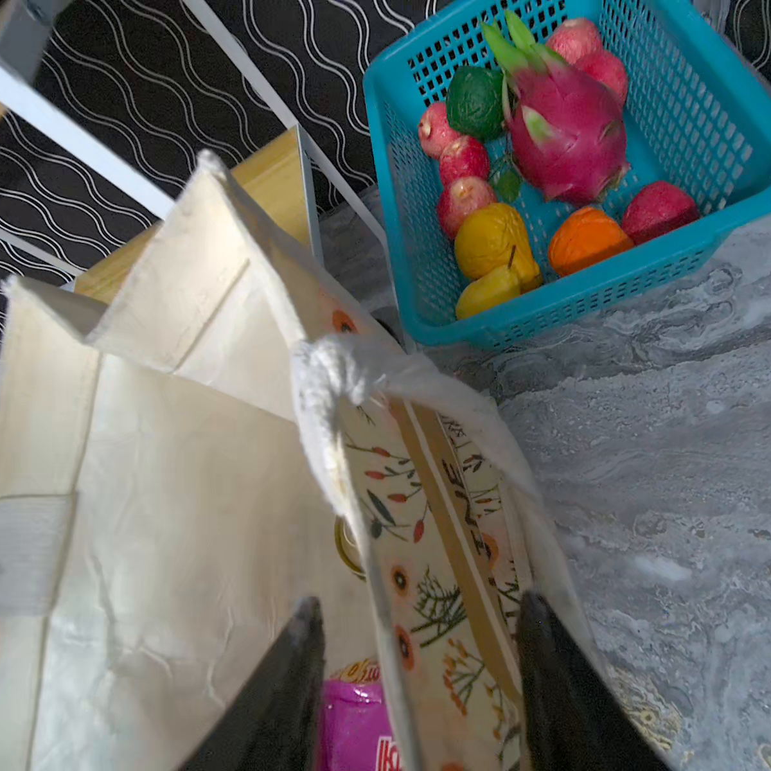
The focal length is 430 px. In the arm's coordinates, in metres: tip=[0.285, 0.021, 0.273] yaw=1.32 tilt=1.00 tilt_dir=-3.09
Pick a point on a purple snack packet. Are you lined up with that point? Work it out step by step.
Purple snack packet: pixel (354, 726)
Spot straight below the gripper: (569, 606)
Gap right in the picture ≈ -0.082 m
Gap up in the picture ≈ -0.044 m
Picture right, in the arm's axes = (cos(yaw), sin(yaw)) = (cos(1.32), sin(1.32)) = (0.248, 0.969)
Picture up, in the arm's axes = (-sin(yaw), cos(yaw)) = (-0.969, 0.248)
Move = gap right · picture right + gap up · picture up = -0.082 · (0.248, 0.969) + (-0.044) · (-0.969, 0.248) = (0.022, -0.090) m
New position = tip + move = (0.285, 0.021) + (0.022, -0.090) = (0.307, -0.069) m
Length of the move = √(0.022² + (-0.090)²) = 0.093 m
Lined up (within 0.02 m)? 0.093 ≥ 0.02, so no
